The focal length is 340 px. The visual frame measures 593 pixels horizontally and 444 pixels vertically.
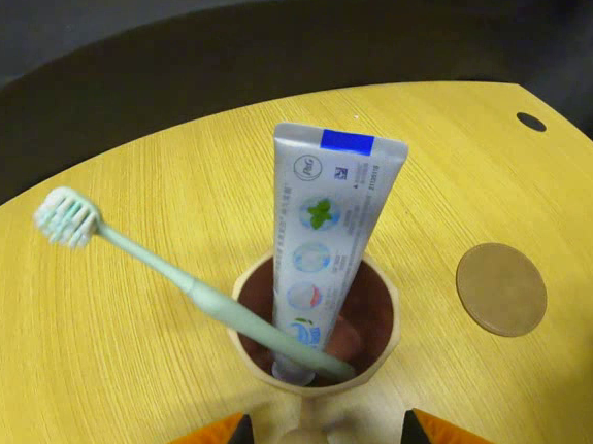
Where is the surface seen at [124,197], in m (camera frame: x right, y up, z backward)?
(-0.172, 0.037, -0.302)

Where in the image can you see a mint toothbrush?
(170, 269)

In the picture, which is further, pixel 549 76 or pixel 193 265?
pixel 549 76

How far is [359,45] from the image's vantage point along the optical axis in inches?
14.36

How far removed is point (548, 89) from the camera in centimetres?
48.8

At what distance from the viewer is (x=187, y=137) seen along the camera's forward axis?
0.354m

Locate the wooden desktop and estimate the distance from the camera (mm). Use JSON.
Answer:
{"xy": [88, 372], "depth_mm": 189}

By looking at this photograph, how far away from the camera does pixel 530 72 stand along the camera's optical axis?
1.476 ft

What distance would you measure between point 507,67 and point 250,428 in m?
0.665

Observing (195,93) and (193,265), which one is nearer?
(193,265)

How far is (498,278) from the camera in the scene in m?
0.232

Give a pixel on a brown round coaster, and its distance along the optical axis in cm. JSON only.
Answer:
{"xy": [501, 288], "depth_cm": 22.6}

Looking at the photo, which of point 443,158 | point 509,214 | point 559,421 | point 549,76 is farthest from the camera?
point 549,76

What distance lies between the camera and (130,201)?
297mm

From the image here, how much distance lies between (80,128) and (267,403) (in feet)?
1.199

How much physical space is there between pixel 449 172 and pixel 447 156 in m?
0.031

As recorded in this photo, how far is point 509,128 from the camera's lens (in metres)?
0.379

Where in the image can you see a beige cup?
(317, 378)

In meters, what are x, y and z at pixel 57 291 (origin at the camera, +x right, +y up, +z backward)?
(-0.218, -0.054, -0.235)

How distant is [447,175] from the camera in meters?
0.312

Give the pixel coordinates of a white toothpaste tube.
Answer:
[325,228]

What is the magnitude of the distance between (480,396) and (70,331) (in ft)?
1.054
